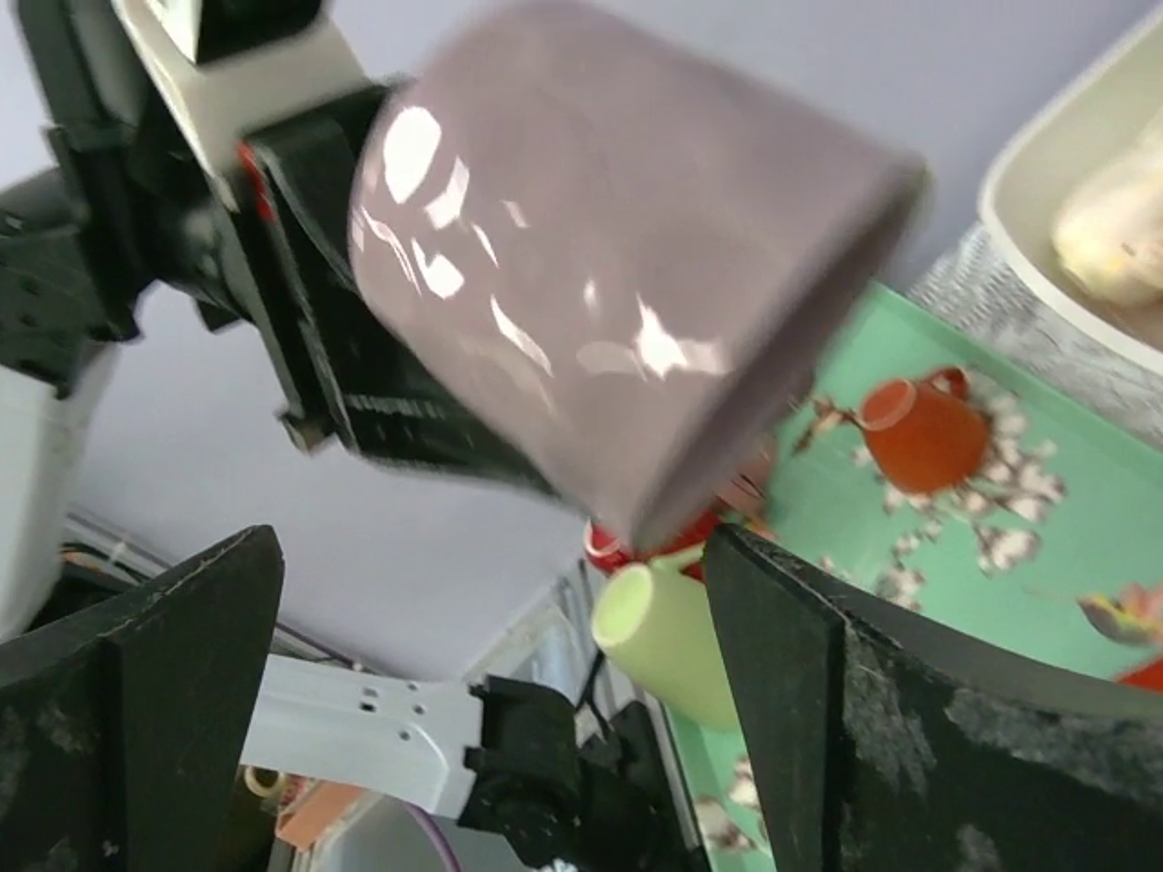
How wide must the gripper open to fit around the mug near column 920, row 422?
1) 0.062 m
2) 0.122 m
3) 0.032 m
1
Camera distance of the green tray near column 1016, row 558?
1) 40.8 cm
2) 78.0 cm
1
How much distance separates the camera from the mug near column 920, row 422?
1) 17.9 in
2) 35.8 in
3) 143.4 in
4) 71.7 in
1
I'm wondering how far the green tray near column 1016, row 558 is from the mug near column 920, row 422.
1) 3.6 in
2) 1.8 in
1
